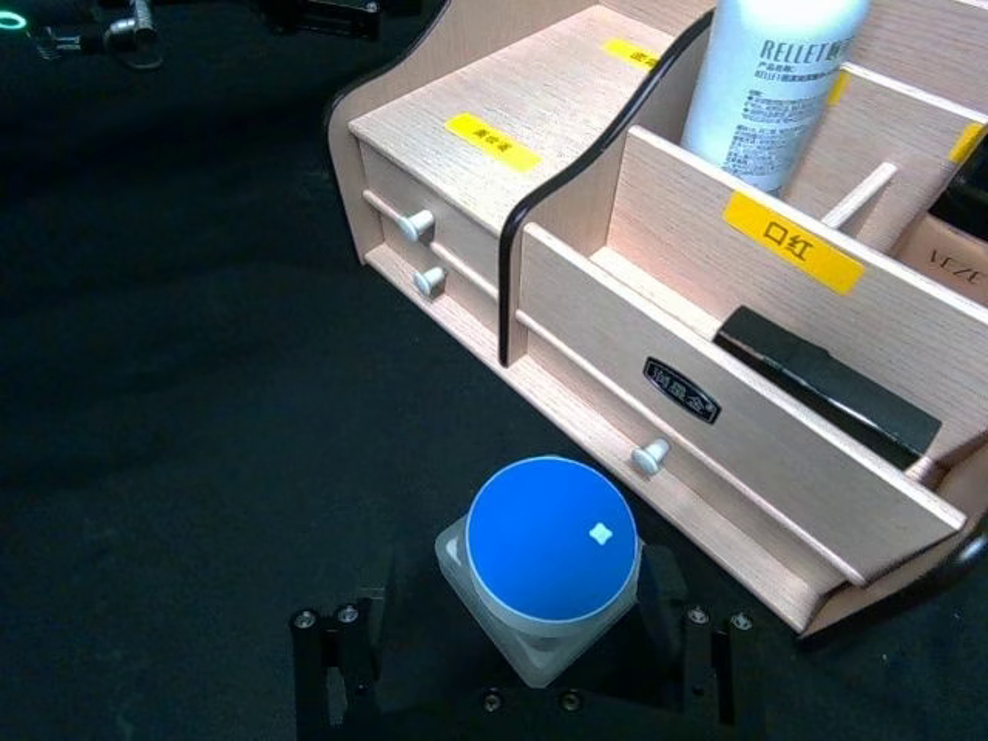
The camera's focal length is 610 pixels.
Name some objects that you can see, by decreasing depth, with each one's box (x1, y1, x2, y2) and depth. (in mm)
wooden desktop organizer: [329, 0, 988, 636]; 250 mm
white bottle: [681, 0, 869, 195]; 190 mm

